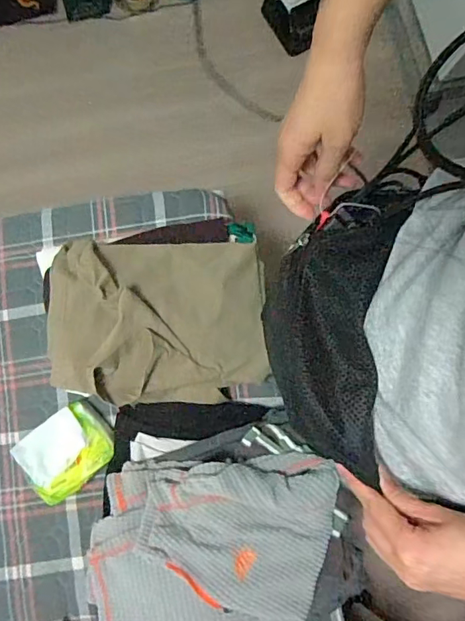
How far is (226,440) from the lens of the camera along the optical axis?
712 millimetres

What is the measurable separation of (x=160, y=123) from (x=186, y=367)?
3.058 ft

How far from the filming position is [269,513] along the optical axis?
2.135 ft

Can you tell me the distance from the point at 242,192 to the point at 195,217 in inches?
25.35

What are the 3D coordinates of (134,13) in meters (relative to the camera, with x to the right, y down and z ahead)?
(-0.316, -0.909, 1.450)

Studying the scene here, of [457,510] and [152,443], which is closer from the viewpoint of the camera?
[457,510]

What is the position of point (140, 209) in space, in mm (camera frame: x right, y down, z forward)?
(-171, -177, 834)

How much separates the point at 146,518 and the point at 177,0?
58.41 inches

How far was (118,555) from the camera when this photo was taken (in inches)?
24.51

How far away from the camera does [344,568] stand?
0.69 metres

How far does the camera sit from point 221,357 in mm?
724

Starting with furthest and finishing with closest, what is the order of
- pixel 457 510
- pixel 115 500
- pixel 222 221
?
pixel 222 221, pixel 115 500, pixel 457 510

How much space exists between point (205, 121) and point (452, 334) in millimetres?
1228

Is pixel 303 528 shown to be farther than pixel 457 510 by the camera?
Yes

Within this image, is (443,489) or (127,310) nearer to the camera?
(443,489)

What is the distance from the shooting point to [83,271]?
67.3cm

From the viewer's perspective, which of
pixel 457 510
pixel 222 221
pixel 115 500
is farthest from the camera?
pixel 222 221

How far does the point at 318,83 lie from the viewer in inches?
14.23

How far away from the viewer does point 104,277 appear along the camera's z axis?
0.67 meters

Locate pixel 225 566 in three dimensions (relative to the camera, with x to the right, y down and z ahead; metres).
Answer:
(-0.016, 0.324, 0.619)

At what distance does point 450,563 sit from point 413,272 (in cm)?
20.5

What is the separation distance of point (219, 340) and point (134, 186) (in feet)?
2.80

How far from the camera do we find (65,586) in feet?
2.36
